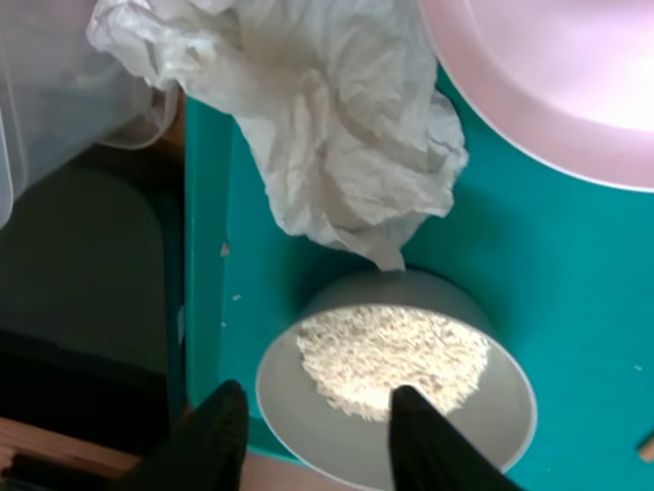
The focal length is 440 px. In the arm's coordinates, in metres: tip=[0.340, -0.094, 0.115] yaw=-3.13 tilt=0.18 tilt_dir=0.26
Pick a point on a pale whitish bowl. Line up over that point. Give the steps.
Pale whitish bowl: pixel (335, 441)
Spot straight below the gripper: (361, 220)
Offset right in the picture ≈ -0.006 m
Offset up in the picture ≈ -0.123 m
Picture right, in the arm's axes = (cos(yaw), sin(yaw)) = (cos(-3.13), sin(-3.13)) = (-1.000, -0.012)
Picture up, in the arm's axes = (-sin(yaw), cos(yaw)) = (0.012, -1.000)
Move = offset right × picture right + offset up × picture up = -0.006 × (-1.000, -0.012) + (-0.123) × (0.012, -1.000) = (0.005, 0.123) m
Target = tip + move = (0.340, -0.094) + (0.005, 0.123) = (0.345, 0.029) m
Distance to move = √(0.005² + 0.123²) = 0.123 m
Already lined up (within 0.02 m)? 0.123 ≥ 0.02, so no
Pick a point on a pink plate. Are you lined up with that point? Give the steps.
Pink plate: pixel (608, 82)
Spot straight below the gripper: (361, 220)
Offset right in the picture ≈ 0.082 m
Offset up in the picture ≈ 0.053 m
Picture right, in the arm's axes = (cos(yaw), sin(yaw)) = (cos(-3.13), sin(-3.13)) = (-1.000, -0.012)
Picture up, in the arm's axes = (-sin(yaw), cos(yaw)) = (0.012, -1.000)
Move = offset right × picture right + offset up × picture up = 0.082 × (-1.000, -0.012) + 0.053 × (0.012, -1.000) = (-0.081, -0.054) m
Target = tip + move = (0.340, -0.094) + (-0.081, -0.054) = (0.259, -0.148) m
Distance to move = √((-0.081)² + (-0.054)²) = 0.097 m
Lined up (within 0.02 m)? 0.097 ≥ 0.02, so no
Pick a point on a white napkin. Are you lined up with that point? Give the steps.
White napkin: pixel (314, 67)
Spot straight below the gripper: (361, 220)
Offset right in the picture ≈ -0.019 m
Offset up in the picture ≈ 0.056 m
Picture right, in the arm's axes = (cos(yaw), sin(yaw)) = (cos(-3.13), sin(-3.13)) = (-1.000, -0.012)
Picture up, in the arm's axes = (-sin(yaw), cos(yaw)) = (0.012, -1.000)
Move = offset right × picture right + offset up × picture up = -0.019 × (-1.000, -0.012) + 0.056 × (0.012, -1.000) = (0.020, -0.056) m
Target = tip + move = (0.340, -0.094) + (0.020, -0.056) = (0.360, -0.150) m
Distance to move = √(0.020² + (-0.056)²) = 0.059 m
Lined up (within 0.02 m)? 0.059 ≥ 0.02, so no
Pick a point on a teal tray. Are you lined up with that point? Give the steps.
Teal tray: pixel (605, 272)
Spot straight below the gripper: (361, 220)
Offset right in the picture ≈ 0.106 m
Offset up in the picture ≈ -0.025 m
Picture right, in the arm's axes = (cos(yaw), sin(yaw)) = (cos(-3.13), sin(-3.13)) = (-1.000, -0.012)
Picture up, in the arm's axes = (-sin(yaw), cos(yaw)) = (0.012, -1.000)
Move = offset right × picture right + offset up × picture up = 0.106 × (-1.000, -0.012) + (-0.025) × (0.012, -1.000) = (-0.106, 0.024) m
Target = tip + move = (0.340, -0.094) + (-0.106, 0.024) = (0.234, -0.070) m
Distance to move = √((-0.106)² + 0.024²) = 0.109 m
Lined up (within 0.02 m)? 0.109 ≥ 0.02, so no
